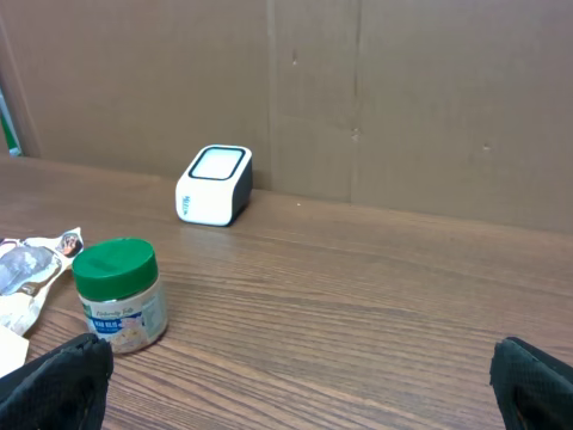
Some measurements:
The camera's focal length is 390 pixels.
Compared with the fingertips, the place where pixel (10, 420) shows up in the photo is lower.
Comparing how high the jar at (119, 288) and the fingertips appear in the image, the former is higher.
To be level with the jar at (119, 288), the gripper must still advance 18 centimetres.
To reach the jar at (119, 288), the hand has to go left.
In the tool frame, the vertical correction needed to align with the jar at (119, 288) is 11 centimetres down.
